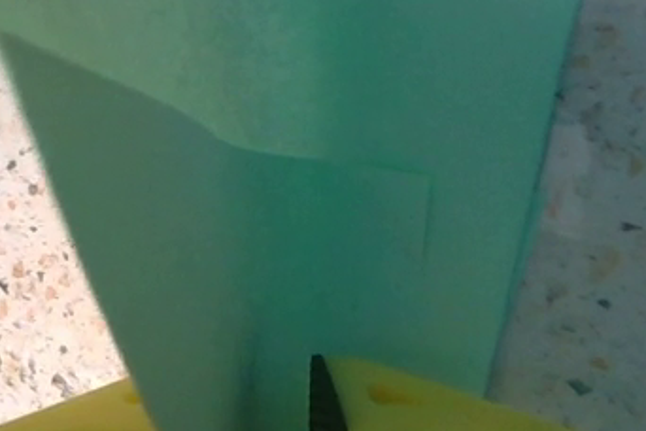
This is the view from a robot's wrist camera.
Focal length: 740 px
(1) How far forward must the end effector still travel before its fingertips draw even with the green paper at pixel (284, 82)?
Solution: Approximately 29 millimetres.
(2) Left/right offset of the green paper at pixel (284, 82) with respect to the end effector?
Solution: Should be 2 millimetres right.
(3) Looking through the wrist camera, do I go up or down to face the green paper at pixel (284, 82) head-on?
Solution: The gripper should go up.
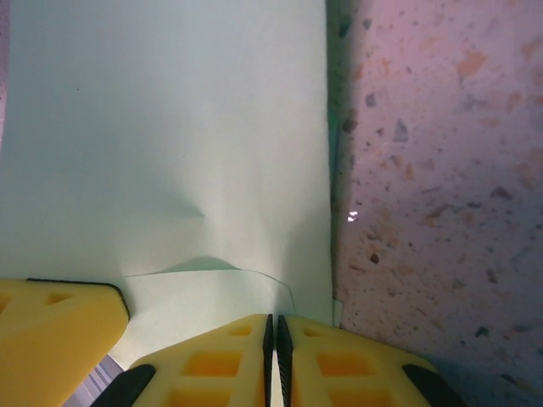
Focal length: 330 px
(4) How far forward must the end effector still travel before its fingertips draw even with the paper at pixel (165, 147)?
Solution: Approximately 16 millimetres.
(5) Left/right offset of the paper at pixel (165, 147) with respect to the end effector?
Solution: Should be 30 millimetres left.
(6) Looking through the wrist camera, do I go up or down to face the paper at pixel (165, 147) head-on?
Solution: The gripper should go up.
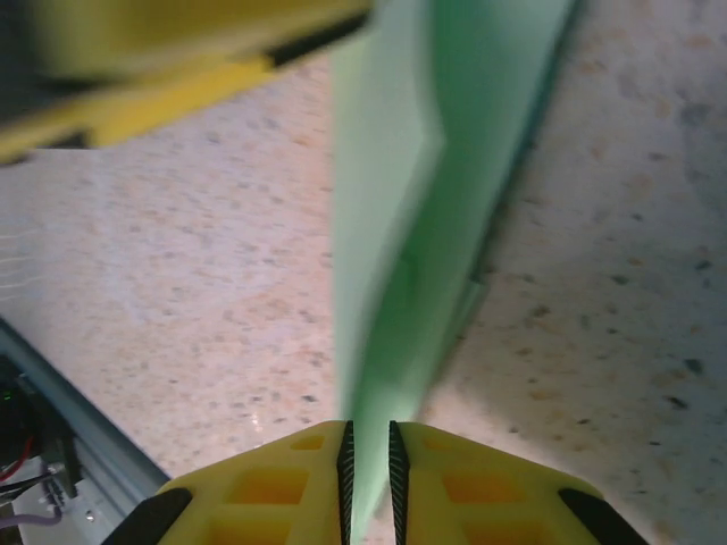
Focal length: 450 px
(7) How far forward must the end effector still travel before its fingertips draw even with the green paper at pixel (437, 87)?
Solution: Approximately 30 millimetres.
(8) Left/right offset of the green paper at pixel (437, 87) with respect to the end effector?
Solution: Should be 13 millimetres right.
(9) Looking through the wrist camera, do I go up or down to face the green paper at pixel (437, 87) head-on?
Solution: The gripper should go up.
